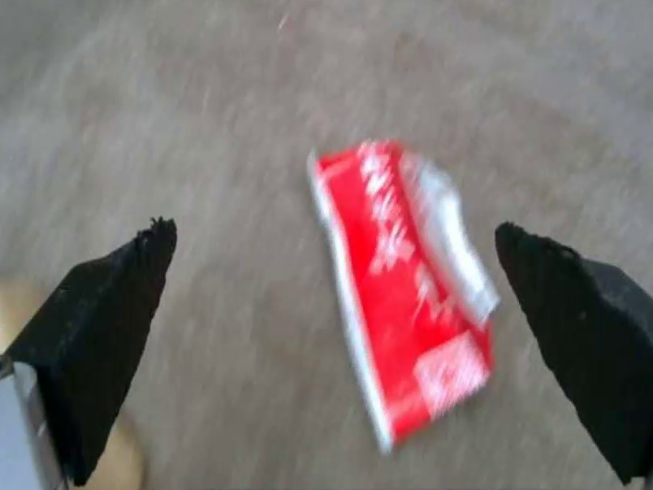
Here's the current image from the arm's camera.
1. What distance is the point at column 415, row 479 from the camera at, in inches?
9.3 inches
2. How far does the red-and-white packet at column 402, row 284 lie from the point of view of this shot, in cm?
27.1 centimeters
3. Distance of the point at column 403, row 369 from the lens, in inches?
9.7 inches
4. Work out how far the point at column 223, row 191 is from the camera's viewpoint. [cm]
30.9 centimeters
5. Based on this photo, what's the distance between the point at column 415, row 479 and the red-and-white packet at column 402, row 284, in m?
0.090 meters
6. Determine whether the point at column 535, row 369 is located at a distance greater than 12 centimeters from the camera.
Yes
